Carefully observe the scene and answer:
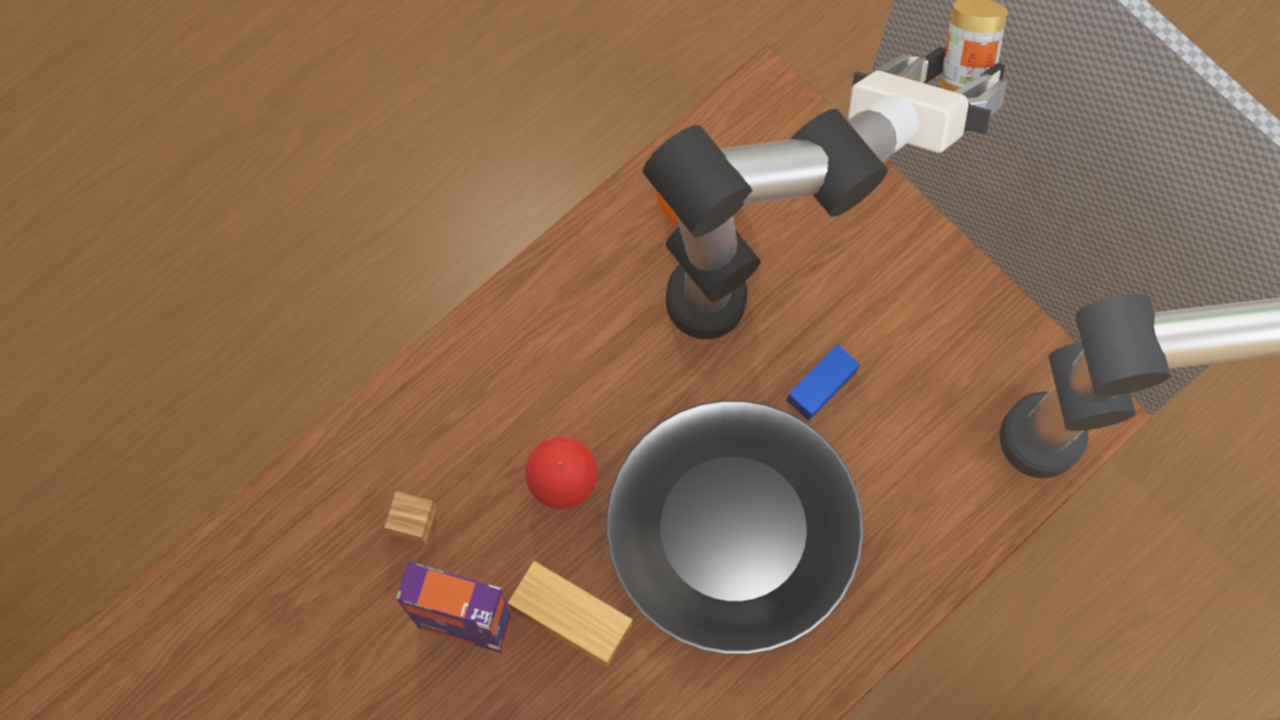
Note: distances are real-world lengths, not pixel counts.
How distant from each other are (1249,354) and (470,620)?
0.67m

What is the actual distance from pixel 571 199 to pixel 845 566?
112.8 cm

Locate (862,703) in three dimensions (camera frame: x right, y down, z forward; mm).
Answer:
(308, 475, 2411)

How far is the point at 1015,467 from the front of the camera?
1663 millimetres

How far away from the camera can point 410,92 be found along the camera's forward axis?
2.67 metres

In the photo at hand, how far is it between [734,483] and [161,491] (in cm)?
113.2

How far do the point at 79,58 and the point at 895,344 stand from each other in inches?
60.72

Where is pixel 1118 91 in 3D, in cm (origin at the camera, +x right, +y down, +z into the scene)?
(49.8, -28.0, 181.4)

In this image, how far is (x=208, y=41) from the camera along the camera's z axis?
2.69 m

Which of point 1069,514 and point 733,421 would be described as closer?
point 733,421

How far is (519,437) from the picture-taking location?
5.484 ft

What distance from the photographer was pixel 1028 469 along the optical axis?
164.6 centimetres

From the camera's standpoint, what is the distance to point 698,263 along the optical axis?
153.6 cm

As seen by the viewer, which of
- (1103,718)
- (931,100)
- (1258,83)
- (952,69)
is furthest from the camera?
(1258,83)

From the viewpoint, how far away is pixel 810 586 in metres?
1.62

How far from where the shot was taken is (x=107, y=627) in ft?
5.30

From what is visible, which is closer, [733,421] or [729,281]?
[729,281]
